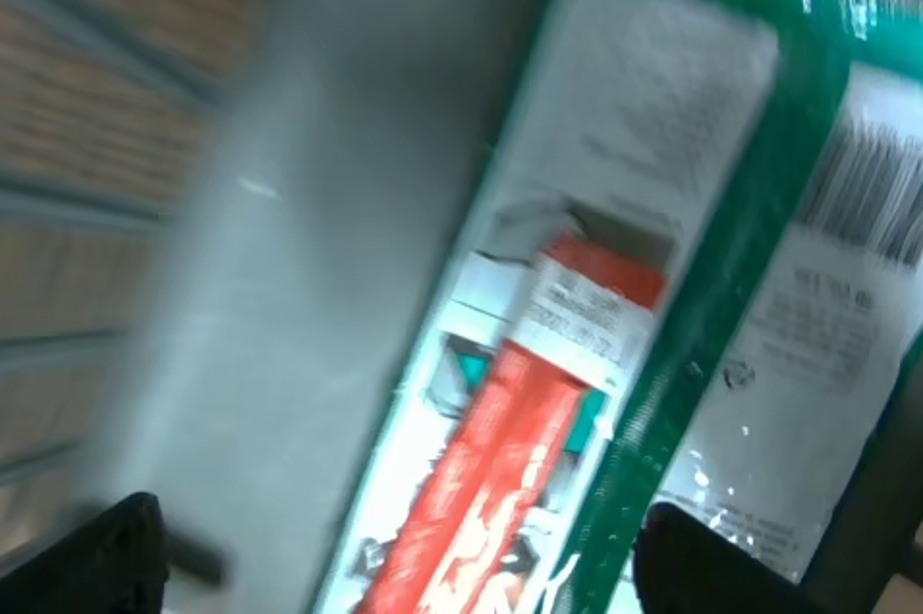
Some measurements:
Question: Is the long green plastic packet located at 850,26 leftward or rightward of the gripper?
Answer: Easy: right.

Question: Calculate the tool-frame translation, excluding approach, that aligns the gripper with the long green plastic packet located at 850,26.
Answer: It's 120 millimeters to the right and 68 millimeters up in the gripper's frame.

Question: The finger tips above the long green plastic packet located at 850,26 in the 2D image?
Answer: No.

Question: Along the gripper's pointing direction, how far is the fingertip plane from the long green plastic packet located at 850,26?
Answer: It's 115 millimeters.

